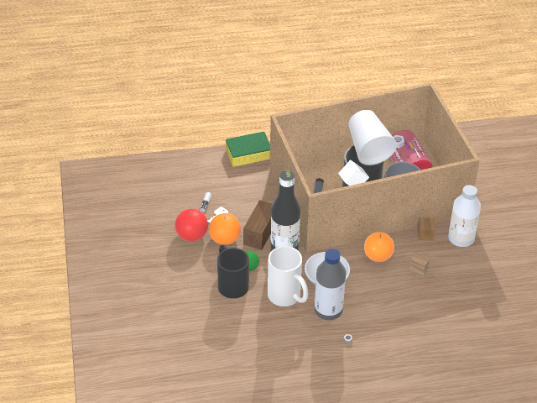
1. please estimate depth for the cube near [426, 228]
276 centimetres
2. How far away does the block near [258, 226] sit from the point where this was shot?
273 centimetres
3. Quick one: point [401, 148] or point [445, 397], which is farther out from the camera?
Point [401, 148]
